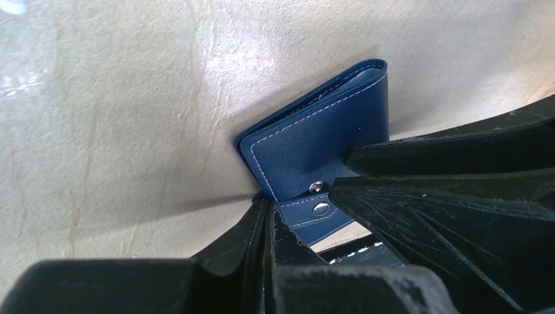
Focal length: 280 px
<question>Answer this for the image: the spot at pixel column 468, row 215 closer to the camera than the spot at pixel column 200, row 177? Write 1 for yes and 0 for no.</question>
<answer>1</answer>
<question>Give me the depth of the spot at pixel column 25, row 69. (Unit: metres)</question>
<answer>around 0.081 metres</answer>
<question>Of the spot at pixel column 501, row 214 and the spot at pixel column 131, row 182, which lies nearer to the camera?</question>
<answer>the spot at pixel column 501, row 214</answer>
